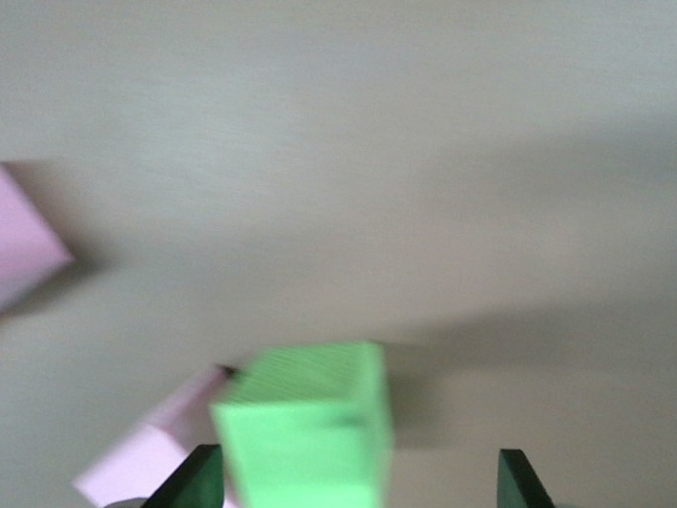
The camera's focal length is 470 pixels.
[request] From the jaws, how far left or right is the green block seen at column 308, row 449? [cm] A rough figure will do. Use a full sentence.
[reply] With respect to the gripper tips, the lateral displacement of the green block seen at column 308, row 449 is 2 centimeters left.
